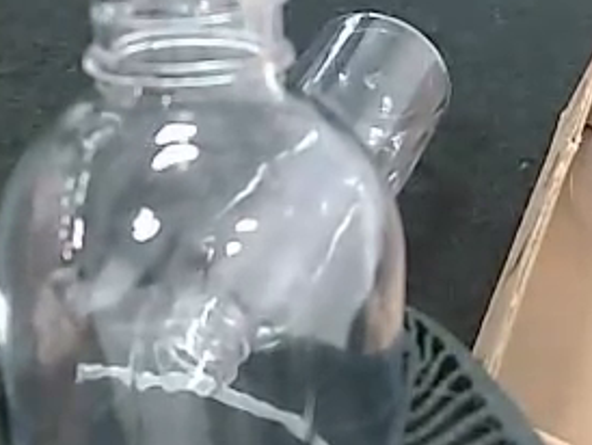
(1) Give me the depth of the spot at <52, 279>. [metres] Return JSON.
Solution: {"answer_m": 0.12}
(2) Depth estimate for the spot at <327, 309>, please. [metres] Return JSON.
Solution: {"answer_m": 0.13}
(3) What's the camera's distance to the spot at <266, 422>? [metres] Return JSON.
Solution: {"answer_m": 0.12}
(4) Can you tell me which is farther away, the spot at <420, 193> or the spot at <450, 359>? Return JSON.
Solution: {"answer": "spot at <420, 193>"}
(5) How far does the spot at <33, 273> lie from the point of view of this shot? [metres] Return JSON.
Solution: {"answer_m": 0.13}
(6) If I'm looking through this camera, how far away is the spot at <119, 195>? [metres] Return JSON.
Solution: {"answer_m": 0.12}
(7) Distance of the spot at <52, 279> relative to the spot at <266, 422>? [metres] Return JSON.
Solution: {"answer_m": 0.03}
